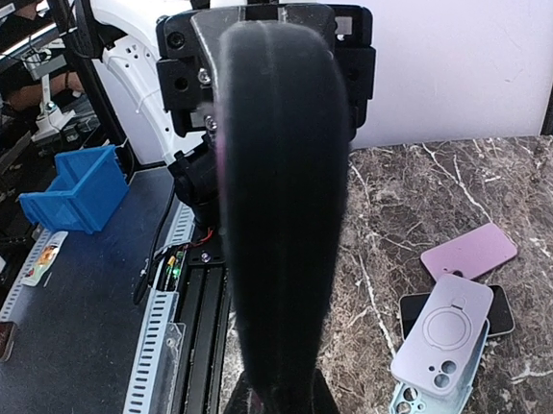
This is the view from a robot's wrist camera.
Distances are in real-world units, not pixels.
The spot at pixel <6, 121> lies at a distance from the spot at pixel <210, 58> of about 161 inches.
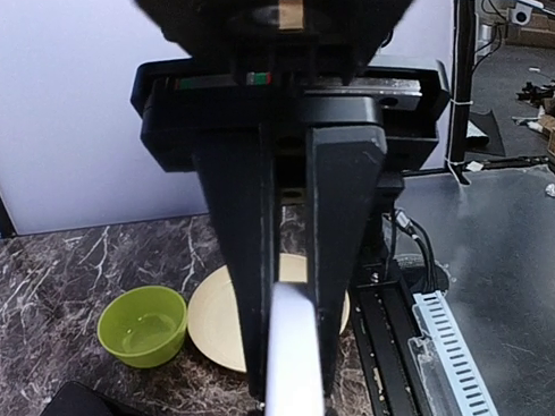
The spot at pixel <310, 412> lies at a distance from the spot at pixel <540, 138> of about 140 inches.
